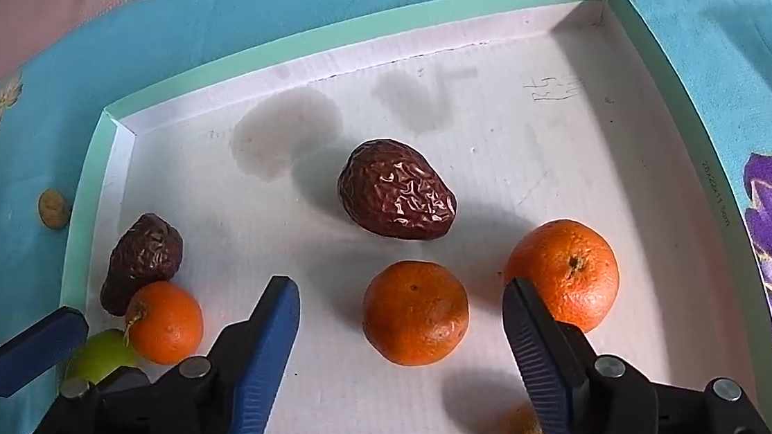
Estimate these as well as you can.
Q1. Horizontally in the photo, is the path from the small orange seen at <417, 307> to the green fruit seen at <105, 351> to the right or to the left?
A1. left

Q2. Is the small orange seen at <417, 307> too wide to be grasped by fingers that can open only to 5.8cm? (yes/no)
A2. no

